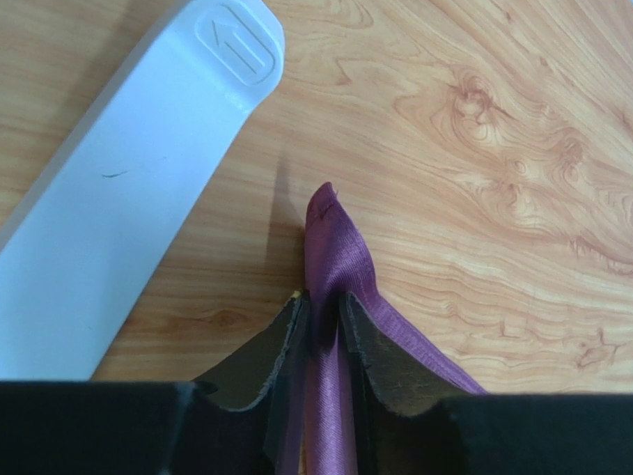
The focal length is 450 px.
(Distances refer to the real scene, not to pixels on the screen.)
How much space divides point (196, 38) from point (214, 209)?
0.159ft

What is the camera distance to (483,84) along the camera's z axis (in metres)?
0.226

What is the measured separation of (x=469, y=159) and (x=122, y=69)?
0.540 feet

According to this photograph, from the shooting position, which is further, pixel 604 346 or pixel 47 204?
pixel 604 346

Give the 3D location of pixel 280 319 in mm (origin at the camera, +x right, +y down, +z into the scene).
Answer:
(-9, 21, 116)

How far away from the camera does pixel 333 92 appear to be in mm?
165

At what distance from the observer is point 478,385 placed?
0.770ft

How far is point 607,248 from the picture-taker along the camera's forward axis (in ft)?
1.148

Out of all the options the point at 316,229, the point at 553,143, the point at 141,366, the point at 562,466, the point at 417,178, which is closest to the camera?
the point at 562,466

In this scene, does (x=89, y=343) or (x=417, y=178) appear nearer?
(x=89, y=343)

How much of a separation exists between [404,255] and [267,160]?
0.078m

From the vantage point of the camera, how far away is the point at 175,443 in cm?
3.1

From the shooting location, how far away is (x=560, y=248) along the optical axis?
0.295 meters

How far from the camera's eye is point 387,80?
0.598ft

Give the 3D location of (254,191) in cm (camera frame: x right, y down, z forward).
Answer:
(-2.0, -1.5, 14.6)

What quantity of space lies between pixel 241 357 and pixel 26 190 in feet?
0.216

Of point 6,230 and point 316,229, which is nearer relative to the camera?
point 6,230

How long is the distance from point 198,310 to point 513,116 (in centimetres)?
20.2

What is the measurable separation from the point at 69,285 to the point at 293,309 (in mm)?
55

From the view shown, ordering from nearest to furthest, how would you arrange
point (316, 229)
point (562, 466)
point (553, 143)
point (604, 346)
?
1. point (562, 466)
2. point (316, 229)
3. point (553, 143)
4. point (604, 346)

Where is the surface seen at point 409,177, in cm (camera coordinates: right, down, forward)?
(4.0, -2.5, 19.4)

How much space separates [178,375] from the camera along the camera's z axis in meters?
0.133

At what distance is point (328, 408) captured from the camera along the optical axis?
0.155 m
